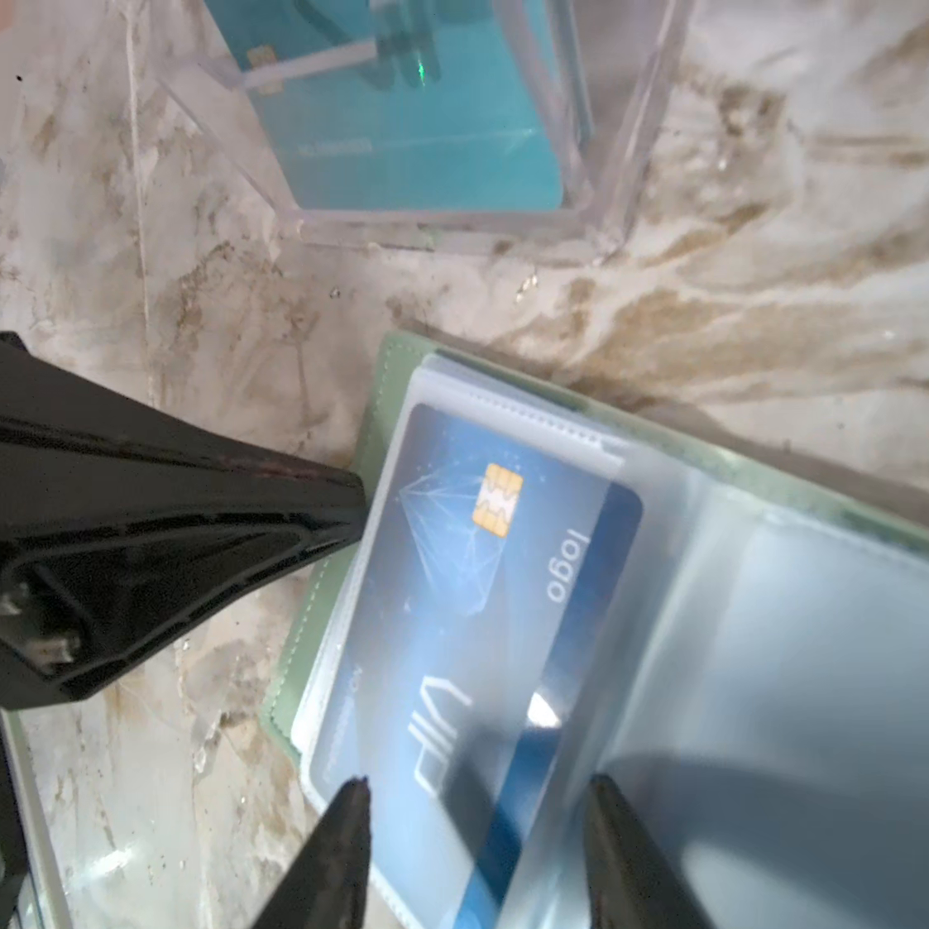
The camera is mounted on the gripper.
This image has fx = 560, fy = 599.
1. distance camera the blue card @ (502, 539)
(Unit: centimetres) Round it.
10
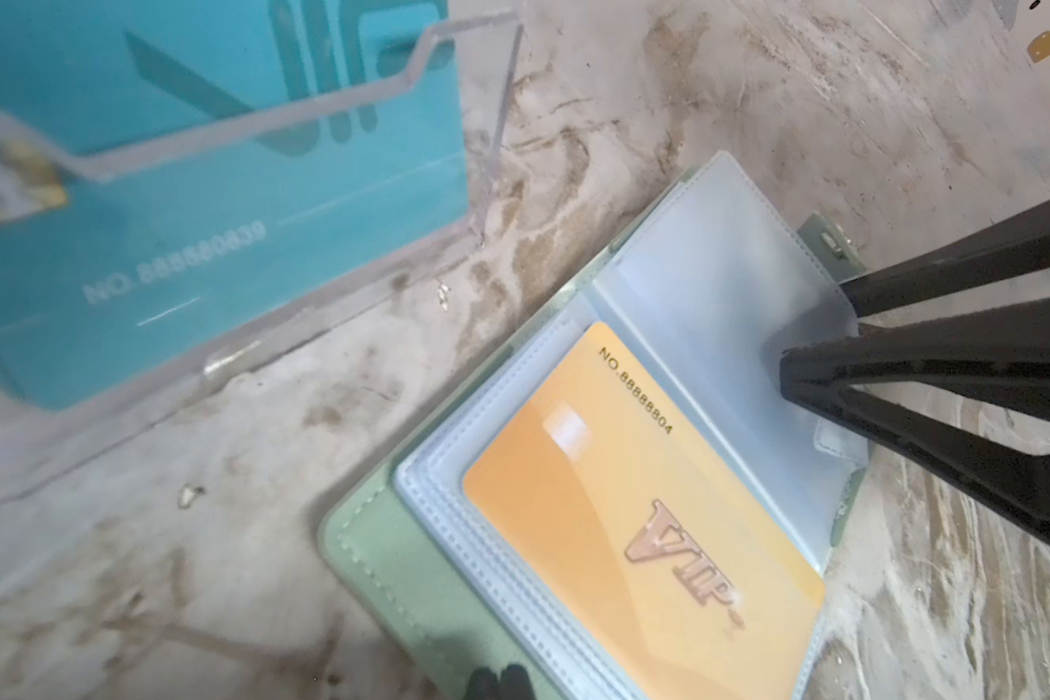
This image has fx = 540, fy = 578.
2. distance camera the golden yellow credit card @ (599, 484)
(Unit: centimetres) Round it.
11
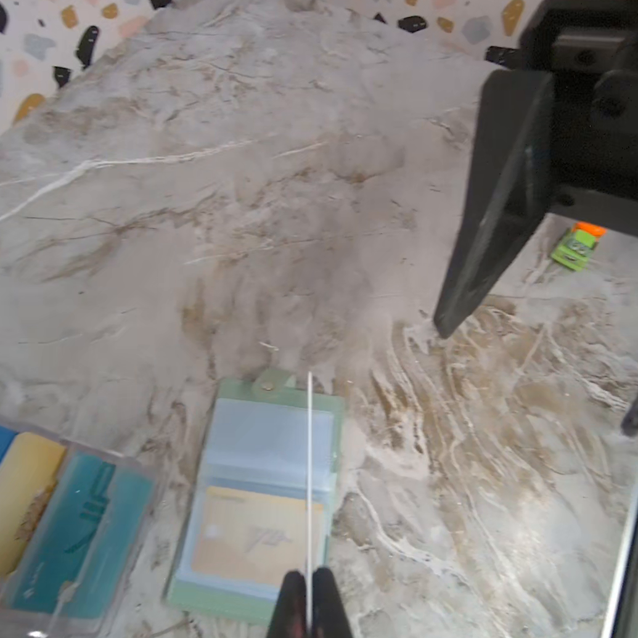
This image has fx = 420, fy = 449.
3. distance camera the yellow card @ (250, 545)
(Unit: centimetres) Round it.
29
